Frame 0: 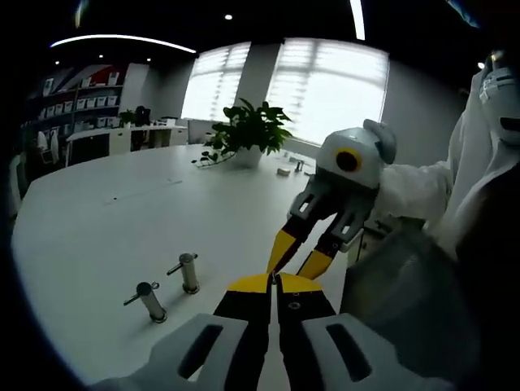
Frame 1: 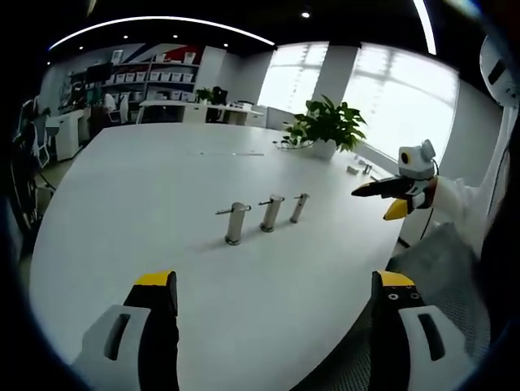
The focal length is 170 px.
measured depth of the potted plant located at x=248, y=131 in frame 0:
2.7 feet
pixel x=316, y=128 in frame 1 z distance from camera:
2.8 feet
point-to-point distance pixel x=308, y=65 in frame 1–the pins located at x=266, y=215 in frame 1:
12.3 feet
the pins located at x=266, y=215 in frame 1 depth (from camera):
1.0 feet
